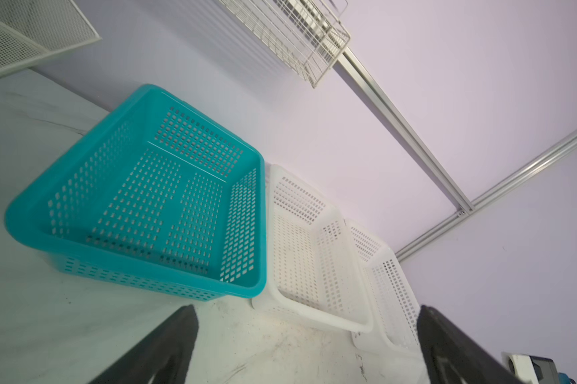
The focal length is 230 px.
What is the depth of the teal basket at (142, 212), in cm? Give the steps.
True size ≈ 32.2 cm
Edge pixels: (113, 282), (218, 124)
Apparent size = √((218 - 113)² + (282 - 124)²) = 190 px
Depth = focal length · true size / apparent size = 230 · 32.2 / 190 = 39.0 cm
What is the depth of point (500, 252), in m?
0.743
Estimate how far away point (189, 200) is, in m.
0.444
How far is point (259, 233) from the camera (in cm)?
37.4
